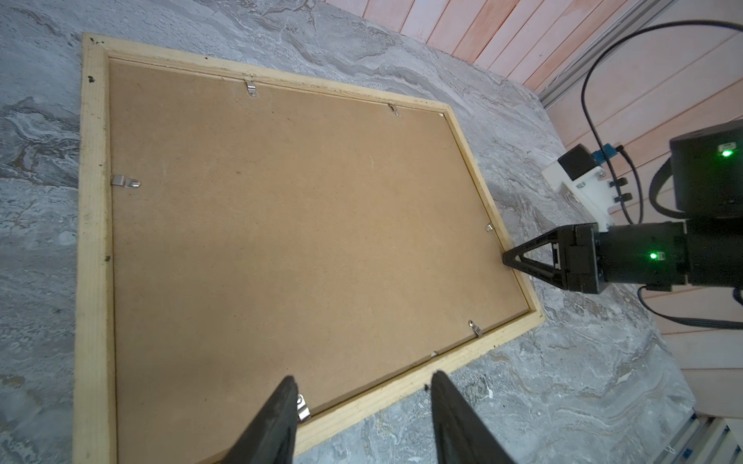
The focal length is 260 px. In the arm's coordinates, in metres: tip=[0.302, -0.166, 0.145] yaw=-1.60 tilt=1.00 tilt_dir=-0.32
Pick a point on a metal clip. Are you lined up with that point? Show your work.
Metal clip: at (120, 181)
Going straight down, the gripper lands at: (292, 387)
Error right in the picture ≈ -0.145 m
Error up in the picture ≈ 0.130 m
Picture right, in the arm's axes = (cos(yaw), sin(yaw)) = (cos(-1.60), sin(-1.60)) = (-0.029, -1.000)
Picture up, in the arm's axes = (-sin(yaw), cos(yaw)) = (1.000, -0.029)
Move = error right * picture right + error up * picture up = -0.145 * (-0.029, -1.000) + 0.130 * (1.000, -0.029) = (0.134, 0.141) m
Target = tip + move = (0.302, -0.166) + (0.134, 0.141) = (0.436, -0.025) m
Length of the move = sqrt(0.134^2 + 0.141^2) = 0.195 m
Lined up (within 0.02 m)? 0.195 >= 0.02, so no
